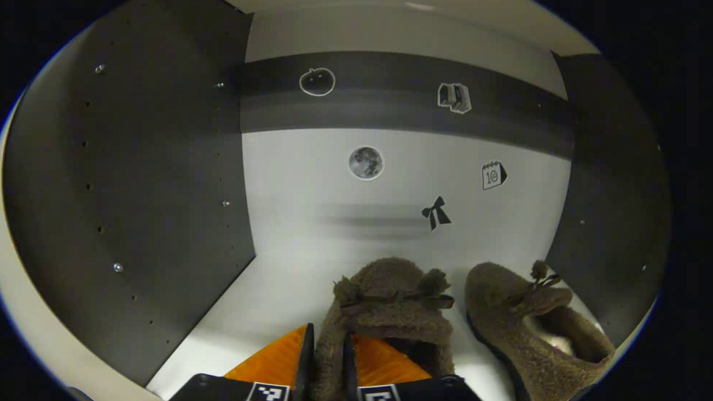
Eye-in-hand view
1. Work out which of the cabinet shelf @ x=252, y=302 and pixel x=257, y=143 is closer to the camera.
the cabinet shelf @ x=252, y=302
2. Work out which of pixel x=310, y=362 and pixel x=233, y=91 is closer to the camera.
pixel x=310, y=362
3. Work out which of pixel x=297, y=312 and pixel x=460, y=263 is closer to the camera.
pixel x=297, y=312
4. Work out which of pixel x=445, y=108 and pixel x=454, y=271 is closer to the camera.
pixel x=445, y=108
5. Determine the distance from the cabinet shelf @ x=252, y=302 to pixel x=233, y=91.
28.1cm
6. Give me the direct distance from pixel x=310, y=362 to pixel x=257, y=143.
26.0cm
7. What distance is there between pixel x=454, y=271 and pixel x=460, y=263?
1.5cm
